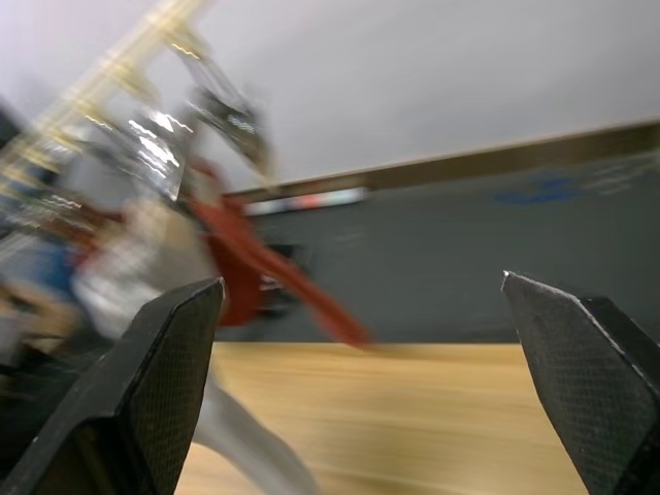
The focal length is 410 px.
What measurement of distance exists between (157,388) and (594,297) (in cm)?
8.0

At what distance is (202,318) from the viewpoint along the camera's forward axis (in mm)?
89

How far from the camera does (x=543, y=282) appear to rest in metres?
0.087

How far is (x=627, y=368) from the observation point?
6.2 centimetres

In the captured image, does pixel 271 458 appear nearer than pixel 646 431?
No

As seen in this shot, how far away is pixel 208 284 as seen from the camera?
0.316 ft

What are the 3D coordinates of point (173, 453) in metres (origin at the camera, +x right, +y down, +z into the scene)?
(-0.028, 0.038, 0.072)

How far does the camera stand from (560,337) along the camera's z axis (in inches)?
3.08

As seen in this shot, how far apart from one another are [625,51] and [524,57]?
0.634 feet

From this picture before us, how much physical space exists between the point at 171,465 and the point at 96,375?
0.023m

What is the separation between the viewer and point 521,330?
9.8 cm

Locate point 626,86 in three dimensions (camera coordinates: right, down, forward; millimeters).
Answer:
(642, -345, 856)

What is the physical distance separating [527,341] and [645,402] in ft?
0.118

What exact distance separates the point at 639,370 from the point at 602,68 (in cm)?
102.3

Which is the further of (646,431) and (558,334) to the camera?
(558,334)

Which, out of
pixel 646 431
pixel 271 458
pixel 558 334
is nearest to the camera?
pixel 646 431

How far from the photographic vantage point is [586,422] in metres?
0.071

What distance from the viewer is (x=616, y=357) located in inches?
2.52

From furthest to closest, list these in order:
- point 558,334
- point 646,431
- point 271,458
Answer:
point 271,458, point 558,334, point 646,431

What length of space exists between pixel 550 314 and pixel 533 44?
0.943 meters

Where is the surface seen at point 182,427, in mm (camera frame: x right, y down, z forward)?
(-28, 34, 75)

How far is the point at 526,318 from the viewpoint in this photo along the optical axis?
9.3 centimetres
